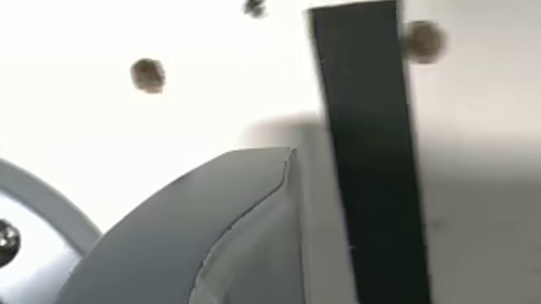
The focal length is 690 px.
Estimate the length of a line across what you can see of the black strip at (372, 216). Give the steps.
Physical size ~ 1.9 cm
Edge pixels: (345, 220), (420, 211)
Size in pixels = sqrt((420 - 345)**2 + (220 - 211)**2) = 76 px
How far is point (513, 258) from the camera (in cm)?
16.9
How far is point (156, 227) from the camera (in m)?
0.098
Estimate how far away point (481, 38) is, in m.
0.143
